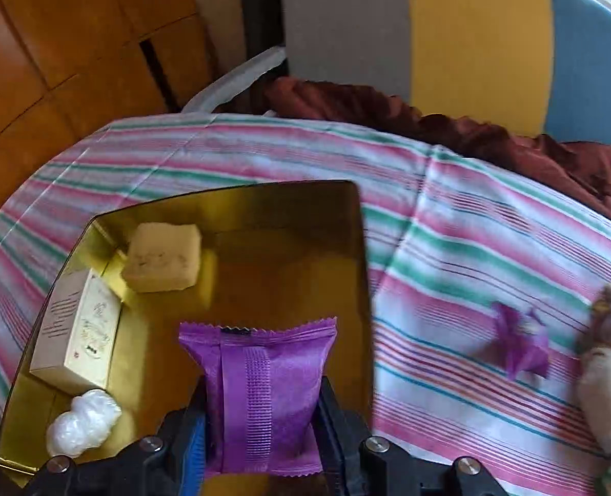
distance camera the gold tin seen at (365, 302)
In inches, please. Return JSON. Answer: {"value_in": 6.9}
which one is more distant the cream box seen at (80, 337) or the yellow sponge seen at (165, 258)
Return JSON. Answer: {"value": "yellow sponge"}
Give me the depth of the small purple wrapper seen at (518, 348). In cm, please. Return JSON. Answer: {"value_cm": 15.9}
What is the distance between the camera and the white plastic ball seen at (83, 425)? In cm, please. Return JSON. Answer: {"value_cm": 14.9}
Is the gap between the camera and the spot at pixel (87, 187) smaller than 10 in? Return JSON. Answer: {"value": false}
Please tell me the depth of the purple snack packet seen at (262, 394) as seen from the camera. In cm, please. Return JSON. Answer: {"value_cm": 9.1}
